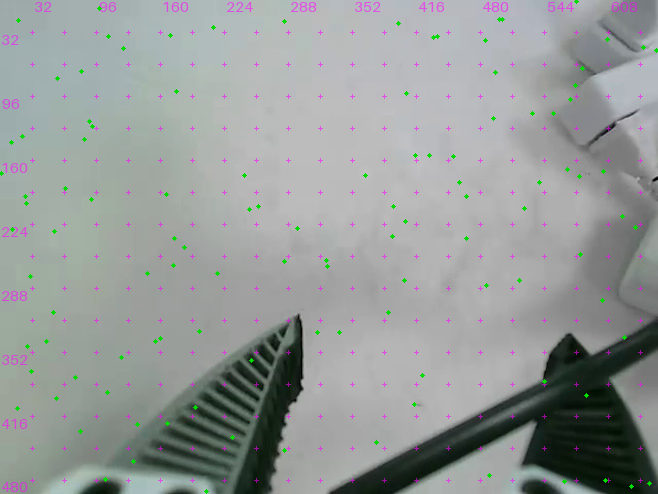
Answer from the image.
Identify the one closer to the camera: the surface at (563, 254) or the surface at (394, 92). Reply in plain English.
The surface at (563, 254) is in front.
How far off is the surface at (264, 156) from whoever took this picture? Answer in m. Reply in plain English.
0.222 meters from the camera.
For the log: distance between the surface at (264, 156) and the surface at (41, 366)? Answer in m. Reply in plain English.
Approximately 0.132 meters.
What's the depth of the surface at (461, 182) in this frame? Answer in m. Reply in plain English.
0.211 meters or so.
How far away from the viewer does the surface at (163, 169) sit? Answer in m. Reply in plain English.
Roughly 0.223 meters from the viewpoint.
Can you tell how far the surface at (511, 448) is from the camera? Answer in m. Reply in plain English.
I'd estimate 0.174 meters.
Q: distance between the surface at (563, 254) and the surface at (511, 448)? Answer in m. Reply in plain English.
It's about 0.081 meters.
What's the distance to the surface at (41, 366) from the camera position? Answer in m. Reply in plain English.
0.195 meters, roughly.
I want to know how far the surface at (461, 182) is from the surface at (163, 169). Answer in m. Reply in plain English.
That's roughly 0.140 meters.
